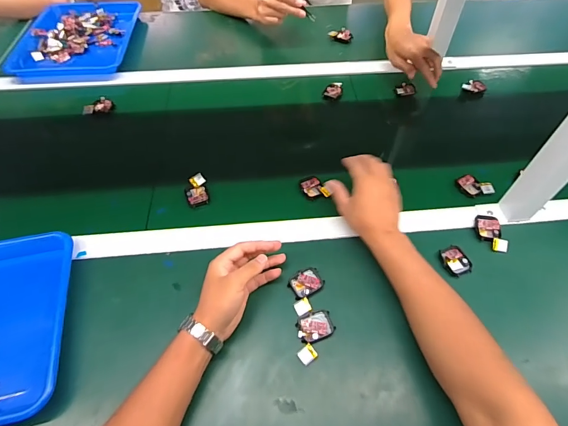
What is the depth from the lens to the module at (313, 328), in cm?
47.6
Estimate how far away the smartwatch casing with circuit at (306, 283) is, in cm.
51.3
